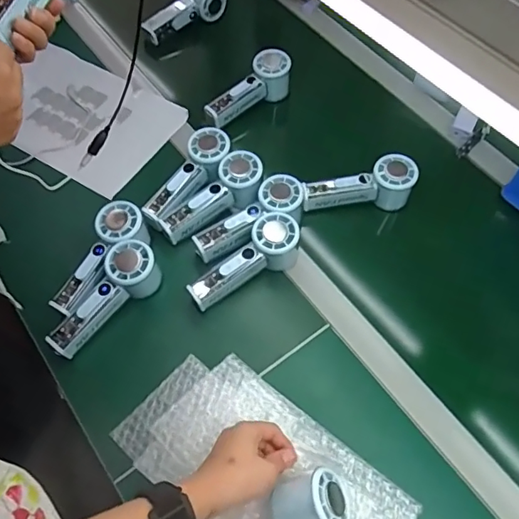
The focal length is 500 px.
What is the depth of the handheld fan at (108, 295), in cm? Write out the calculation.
Edges: (45, 339), (153, 253)
Real span ≈ 16.2 cm
Span in pixels = √((153 − 45)² + (339 − 253)²) = 138 px
Depth = focal length × real span ÷ span in pixels = 500 × 16.2 ÷ 138 = 58.7 cm
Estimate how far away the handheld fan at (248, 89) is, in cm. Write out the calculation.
Edges: (289, 56), (217, 128)
Real span ≈ 15.7 cm
Span in pixels = √((289 − 217)² + (128 − 56)²) = 102 px
Depth = focal length × real span ÷ span in pixels = 500 × 15.7 ÷ 102 = 77.0 cm
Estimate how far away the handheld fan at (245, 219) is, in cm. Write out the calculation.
Edges: (193, 242), (303, 188)
Real span ≈ 15.9 cm
Span in pixels = √((303 − 193)² + (242 − 188)²) = 123 px
Depth = focal length × real span ÷ span in pixels = 500 × 15.9 ÷ 123 = 64.6 cm
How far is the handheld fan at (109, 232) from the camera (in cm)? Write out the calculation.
Edges: (48, 303), (144, 219)
Real span ≈ 15.6 cm
Span in pixels = √((144 − 48)² + (303 − 219)²) = 128 px
Depth = focal length × real span ÷ span in pixels = 500 × 15.6 ÷ 128 = 60.9 cm
